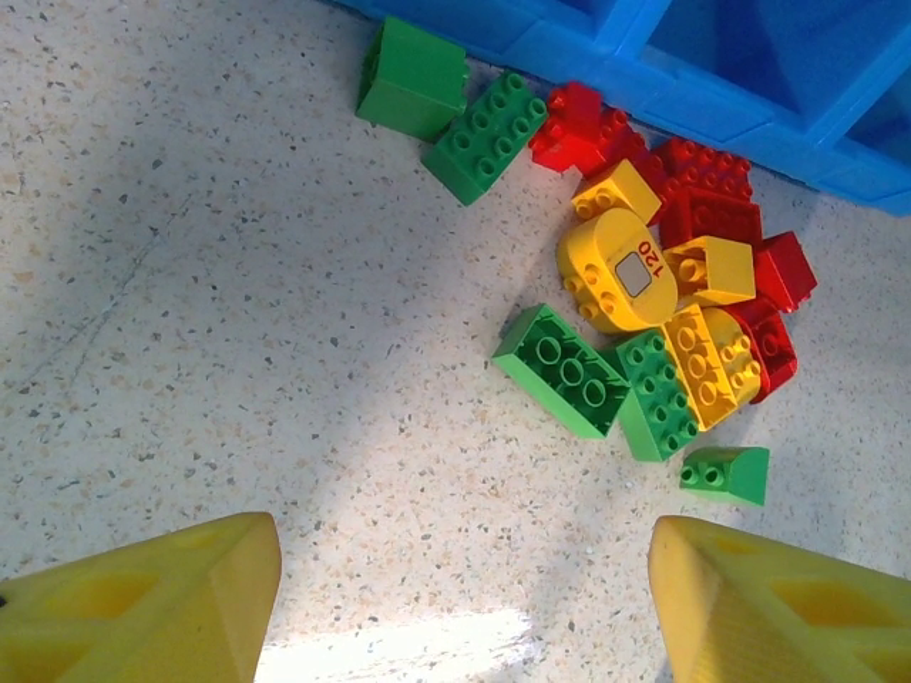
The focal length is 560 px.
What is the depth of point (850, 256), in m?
0.419
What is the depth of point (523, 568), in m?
0.257
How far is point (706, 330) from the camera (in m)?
0.302
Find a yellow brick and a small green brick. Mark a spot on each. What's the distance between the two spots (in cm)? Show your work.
Yellow brick: at (713, 266), depth ≈ 30.0 cm
Small green brick: at (416, 71), depth ≈ 23.5 cm
Offset across the image ≈ 17.4 cm
Depth offset = 30.0 - 23.5 = 6.5 cm
Straight-line distance = sqrt(offset across the image^2 + depth offset^2) = sqrt(17.4^2 + 6.5^2) = 18.6 cm
